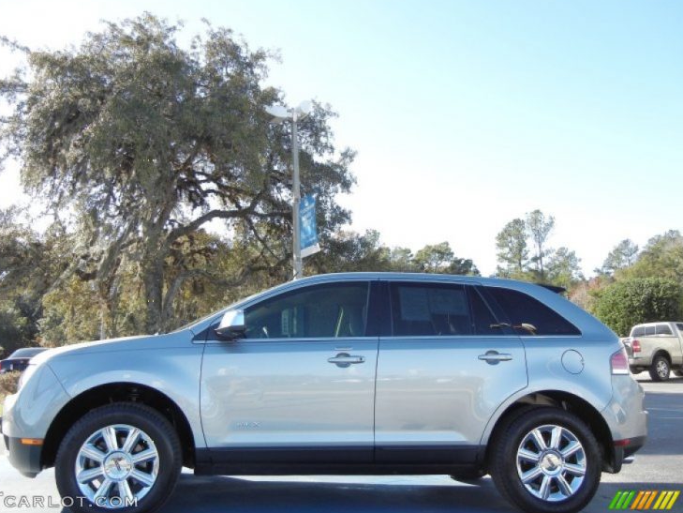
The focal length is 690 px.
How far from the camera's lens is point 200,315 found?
2708 cm

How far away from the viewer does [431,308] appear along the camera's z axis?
17.9 ft

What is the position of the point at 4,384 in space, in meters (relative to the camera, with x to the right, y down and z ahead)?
(-8.59, 3.25, 17.57)

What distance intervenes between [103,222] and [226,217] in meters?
4.79

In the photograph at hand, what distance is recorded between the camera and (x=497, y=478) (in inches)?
202

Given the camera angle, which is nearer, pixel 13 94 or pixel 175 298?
pixel 13 94

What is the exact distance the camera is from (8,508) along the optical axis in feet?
17.4

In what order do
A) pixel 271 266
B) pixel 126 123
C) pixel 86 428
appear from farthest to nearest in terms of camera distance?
pixel 271 266 → pixel 126 123 → pixel 86 428

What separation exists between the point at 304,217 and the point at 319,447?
9.66 meters

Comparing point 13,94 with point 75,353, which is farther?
point 13,94

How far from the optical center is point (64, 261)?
22.1m

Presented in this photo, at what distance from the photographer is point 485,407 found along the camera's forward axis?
514 centimetres

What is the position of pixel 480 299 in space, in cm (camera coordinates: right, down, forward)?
(111, 34, 557)

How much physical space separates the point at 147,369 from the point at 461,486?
10.2 ft

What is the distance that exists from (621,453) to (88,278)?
20.2 metres

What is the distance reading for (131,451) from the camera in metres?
4.85

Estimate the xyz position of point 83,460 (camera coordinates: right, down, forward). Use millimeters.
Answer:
(-1794, 1415, 4811)

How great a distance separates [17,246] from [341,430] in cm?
1925

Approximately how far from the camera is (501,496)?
566cm

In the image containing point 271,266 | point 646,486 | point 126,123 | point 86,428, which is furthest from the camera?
point 271,266

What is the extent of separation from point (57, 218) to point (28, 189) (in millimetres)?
1152

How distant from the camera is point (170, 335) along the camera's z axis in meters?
5.20

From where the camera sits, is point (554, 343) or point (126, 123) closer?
point (554, 343)
